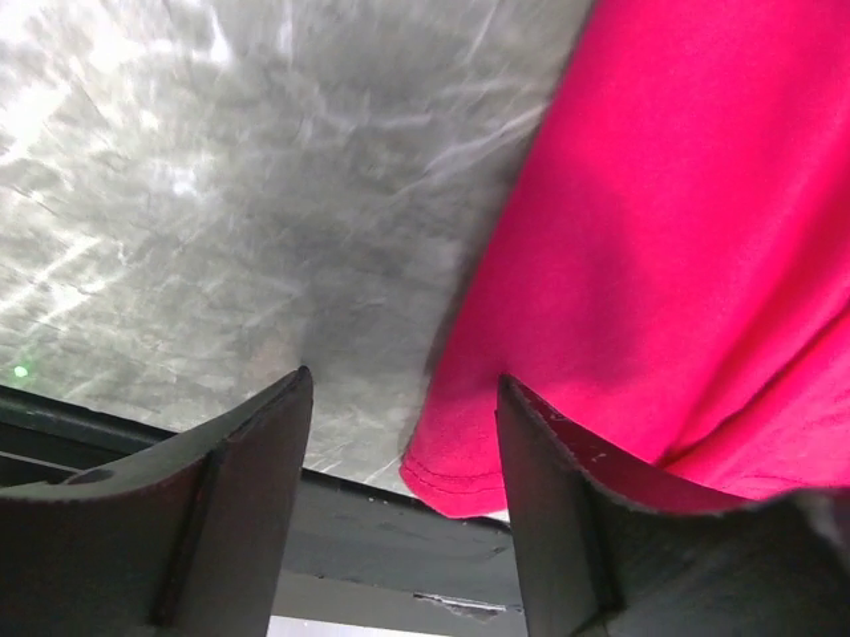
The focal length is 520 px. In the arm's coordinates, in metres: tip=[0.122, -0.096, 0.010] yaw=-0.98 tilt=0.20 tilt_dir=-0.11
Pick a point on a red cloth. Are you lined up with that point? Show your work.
Red cloth: pixel (659, 288)
Where the gripper would land: (400, 365)
Error right in the picture ≈ 0.068 m
Error up in the picture ≈ 0.029 m
Picture right, in the arm's axes = (cos(yaw), sin(yaw)) = (cos(-0.98), sin(-0.98)) = (0.557, -0.830)
Picture up, in the arm's axes = (-sin(yaw), cos(yaw)) = (0.830, 0.557)
Move = error right × picture right + error up × picture up = 0.068 × (0.557, -0.830) + 0.029 × (0.830, 0.557) = (0.062, -0.040) m
Goal = tip + move = (0.122, -0.096) + (0.062, -0.040) = (0.184, -0.136) m
Length of the move = √(0.062² + (-0.040)²) = 0.074 m
Lined up (within 0.02 m)? 0.074 ≥ 0.02, so no
